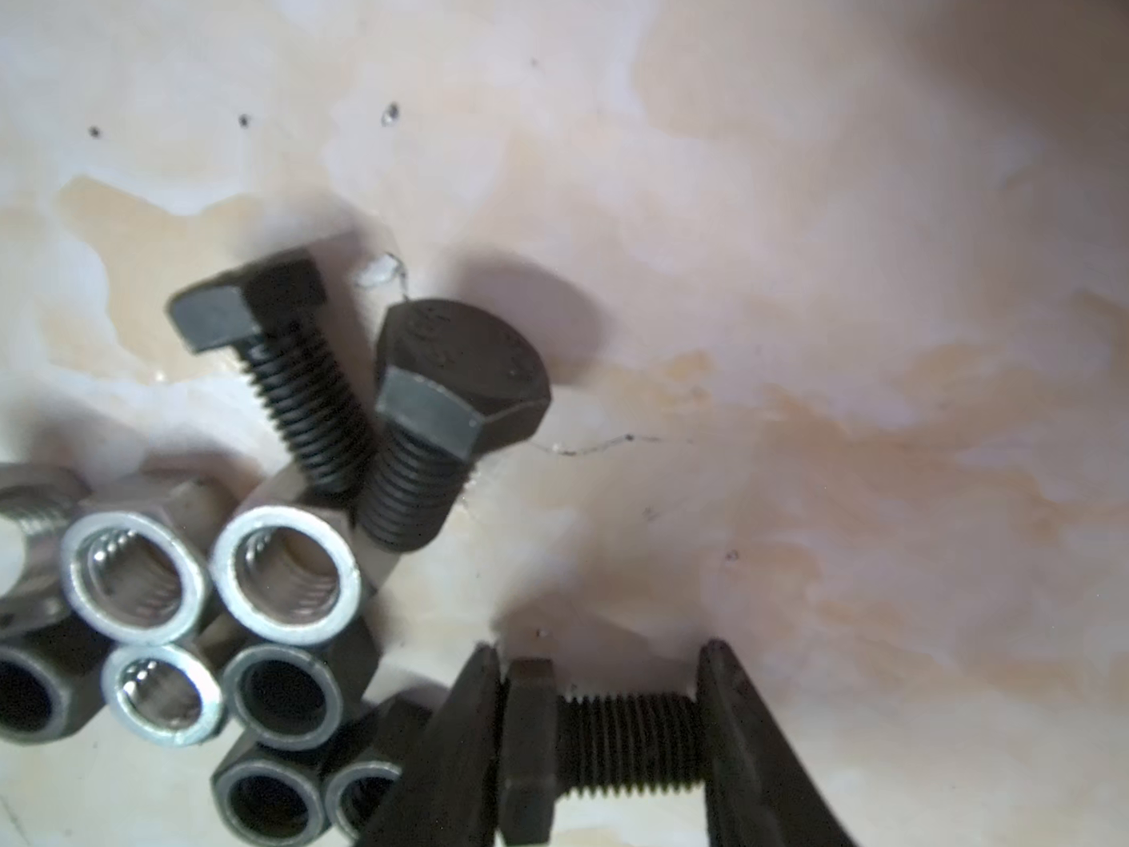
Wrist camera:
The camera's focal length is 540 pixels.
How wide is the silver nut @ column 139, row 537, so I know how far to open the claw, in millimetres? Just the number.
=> 22
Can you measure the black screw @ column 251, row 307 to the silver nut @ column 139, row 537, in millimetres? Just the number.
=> 51
